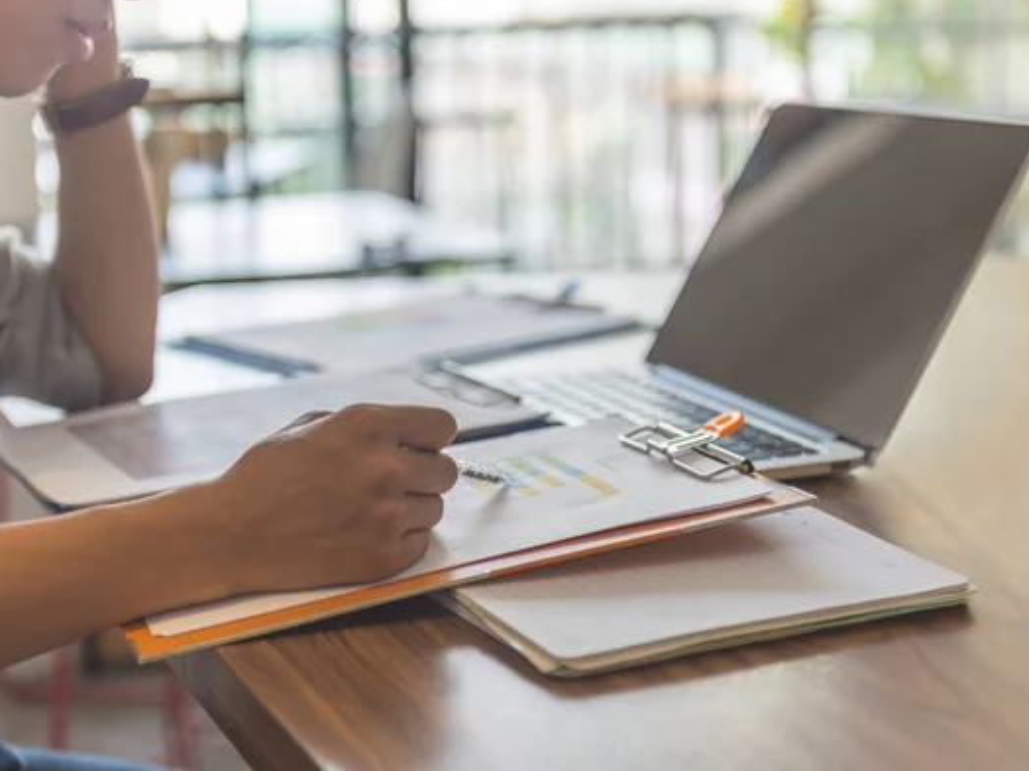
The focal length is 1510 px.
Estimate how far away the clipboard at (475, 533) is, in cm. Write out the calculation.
Edge pixels: (135, 654), (801, 489)
Actual size ≈ 32.6 cm
Apparent size = sqrt((801 - 135)^2 + (654 - 489)^2) = 686 px
Depth = focal length * actual size / apparent size = 1510 * 32.6 / 686 = 71.8 cm
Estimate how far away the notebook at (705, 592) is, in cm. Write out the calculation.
Edge pixels: (442, 599), (969, 585)
Actual size ≈ 24.6 cm
Apparent size = sqrt((969 - 442)^2 + (599 - 585)^2) = 527 px
Depth = focal length * actual size / apparent size = 1510 * 24.6 / 527 = 70.5 cm
